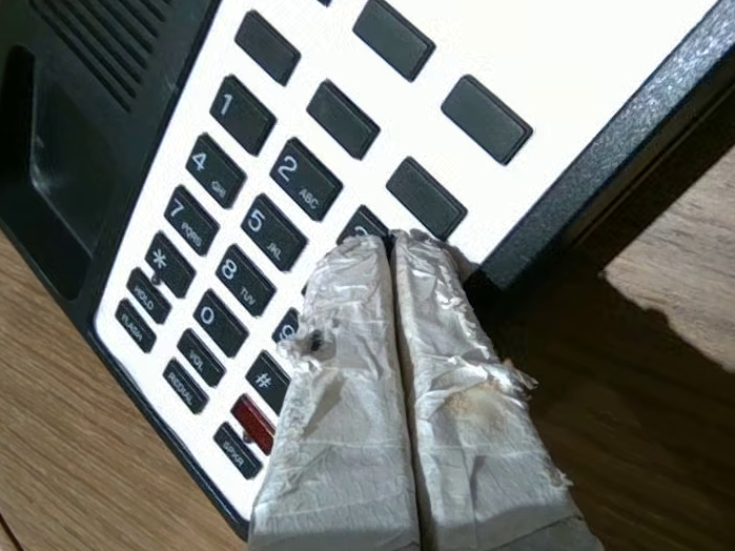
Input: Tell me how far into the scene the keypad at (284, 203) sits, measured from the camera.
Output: Approximately 136 mm
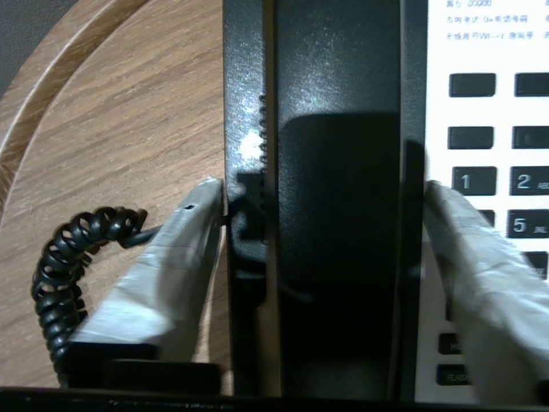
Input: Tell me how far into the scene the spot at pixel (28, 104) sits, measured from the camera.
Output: Approximately 169 mm
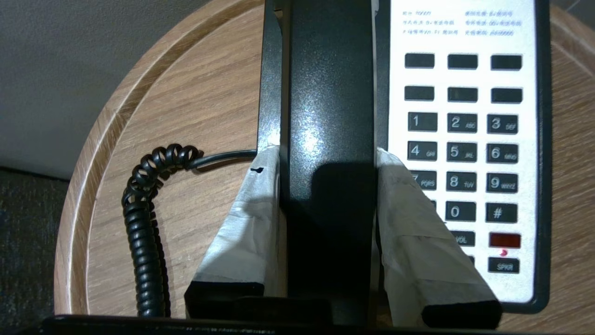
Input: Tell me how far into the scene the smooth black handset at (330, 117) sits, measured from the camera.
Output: Approximately 93 mm
